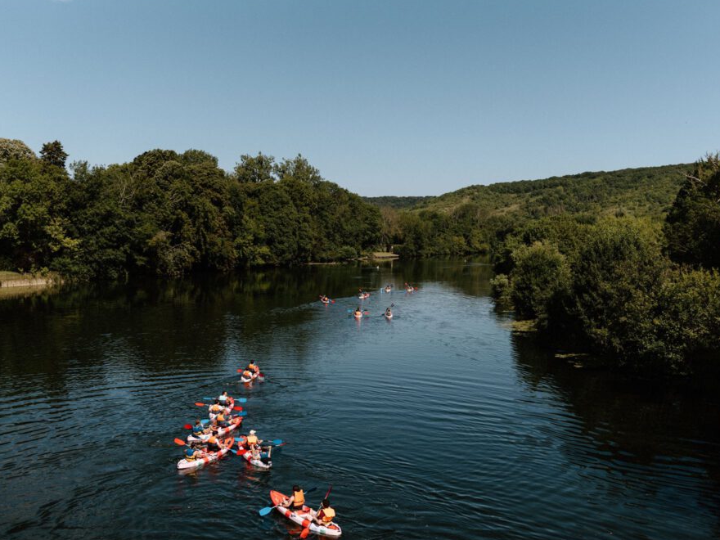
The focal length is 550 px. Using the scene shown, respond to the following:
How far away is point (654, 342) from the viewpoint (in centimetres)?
4041

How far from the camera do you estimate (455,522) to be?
886 inches

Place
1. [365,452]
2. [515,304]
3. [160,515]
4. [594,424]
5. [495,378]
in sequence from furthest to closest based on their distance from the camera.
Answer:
[515,304], [495,378], [594,424], [365,452], [160,515]

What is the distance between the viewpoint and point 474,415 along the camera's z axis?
35116 millimetres

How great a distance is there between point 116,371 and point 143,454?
666 inches

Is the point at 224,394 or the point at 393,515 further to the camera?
the point at 224,394

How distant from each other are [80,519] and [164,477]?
13.7ft

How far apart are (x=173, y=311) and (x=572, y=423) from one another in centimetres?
5427

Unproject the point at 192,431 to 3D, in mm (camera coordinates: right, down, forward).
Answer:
(-9298, 8991, 30456)

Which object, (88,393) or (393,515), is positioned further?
(88,393)

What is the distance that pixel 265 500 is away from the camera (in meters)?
24.2

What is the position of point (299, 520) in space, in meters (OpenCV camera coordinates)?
(-2.38, 9.93, 21.62)

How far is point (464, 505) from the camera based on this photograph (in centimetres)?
2387

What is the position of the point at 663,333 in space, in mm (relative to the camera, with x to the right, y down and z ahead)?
(22590, 4734, 40528)

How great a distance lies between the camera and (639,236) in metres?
50.3

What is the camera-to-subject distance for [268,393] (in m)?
39.5

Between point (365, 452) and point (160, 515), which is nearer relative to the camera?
point (160, 515)

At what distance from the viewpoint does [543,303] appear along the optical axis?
62.2 meters

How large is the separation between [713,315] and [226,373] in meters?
35.8

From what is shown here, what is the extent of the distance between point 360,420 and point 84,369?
78.6 feet

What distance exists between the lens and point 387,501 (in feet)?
78.2

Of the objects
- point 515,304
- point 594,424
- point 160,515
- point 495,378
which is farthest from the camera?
point 515,304

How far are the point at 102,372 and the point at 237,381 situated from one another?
1073 centimetres
